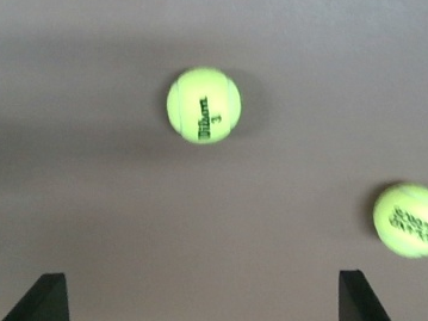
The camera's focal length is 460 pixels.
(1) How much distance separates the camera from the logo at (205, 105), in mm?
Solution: around 401 millimetres
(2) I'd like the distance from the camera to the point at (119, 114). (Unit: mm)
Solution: around 468 millimetres
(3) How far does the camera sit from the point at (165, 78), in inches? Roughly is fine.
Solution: around 18 inches
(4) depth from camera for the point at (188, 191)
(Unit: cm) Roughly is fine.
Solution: around 49 centimetres
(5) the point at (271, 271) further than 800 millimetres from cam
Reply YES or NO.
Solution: NO
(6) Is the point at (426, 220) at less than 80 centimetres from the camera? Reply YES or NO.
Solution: YES
